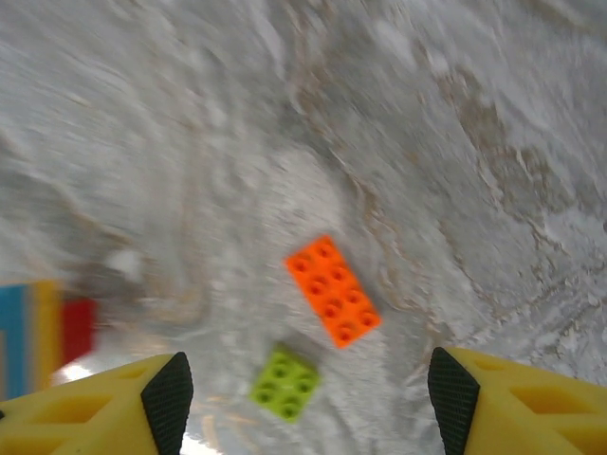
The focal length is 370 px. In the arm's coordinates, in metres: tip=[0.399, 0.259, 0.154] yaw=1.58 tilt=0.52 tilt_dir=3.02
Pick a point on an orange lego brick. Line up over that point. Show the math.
Orange lego brick: at (319, 269)
Spot straight below the gripper: (290, 300)
Offset right in the picture ≈ 0.016 m
Offset up in the picture ≈ 0.019 m
Picture right, in the arm's axes = (cos(yaw), sin(yaw)) = (cos(1.58), sin(1.58)) = (-0.009, 1.000)
Picture up, in the arm's axes = (-sin(yaw), cos(yaw)) = (-1.000, -0.009)
Move = offset right × picture right + offset up × picture up = 0.016 × (-0.009, 1.000) + 0.019 × (-1.000, -0.009) = (-0.019, 0.016) m
New position = tip + move = (0.399, 0.259) + (-0.019, 0.016) = (0.380, 0.275) m
Length of the move = √((-0.019)² + 0.016²) = 0.025 m
Lined up to begin with (within 0.02 m)? 0.025 ≥ 0.02, so no
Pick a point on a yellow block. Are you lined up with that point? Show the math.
Yellow block: at (45, 308)
Spot straight below the gripper: (290, 300)
Offset right in the picture ≈ -0.119 m
Offset up in the picture ≈ 0.004 m
Picture right, in the arm's axes = (cos(yaw), sin(yaw)) = (cos(1.58), sin(1.58)) = (-0.009, 1.000)
Picture up, in the arm's axes = (-sin(yaw), cos(yaw)) = (-1.000, -0.009)
Move = offset right × picture right + offset up × picture up = -0.119 × (-0.009, 1.000) + 0.004 × (-1.000, -0.009) = (-0.003, -0.119) m
New position = tip + move = (0.399, 0.259) + (-0.003, -0.119) = (0.396, 0.140) m
Length of the move = √((-0.003)² + (-0.119)²) = 0.119 m
Lined up (within 0.02 m)? 0.119 ≥ 0.02, so no
